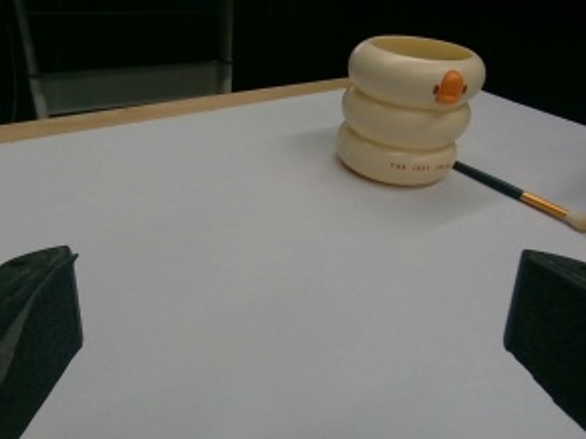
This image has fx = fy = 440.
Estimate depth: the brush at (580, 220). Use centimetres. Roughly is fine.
Depth: 32 cm.
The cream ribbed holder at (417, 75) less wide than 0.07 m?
Nope
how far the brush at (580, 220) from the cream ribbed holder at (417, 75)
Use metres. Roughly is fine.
Best guess: 0.16 m.
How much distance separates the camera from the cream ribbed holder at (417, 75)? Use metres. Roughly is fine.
0.31 m from the camera.
